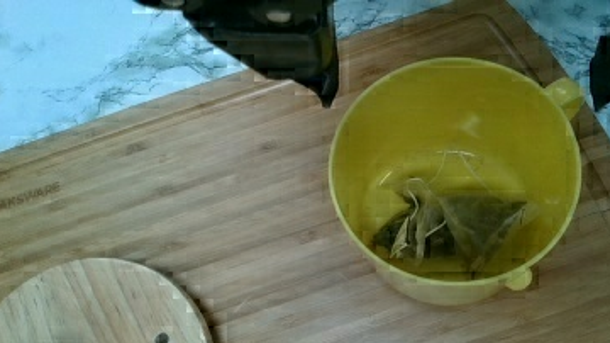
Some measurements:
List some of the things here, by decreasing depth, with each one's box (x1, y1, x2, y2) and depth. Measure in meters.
- tea bag: [373, 173, 534, 272], 0.274 m
- yellow plastic cup: [329, 58, 583, 306], 0.258 m

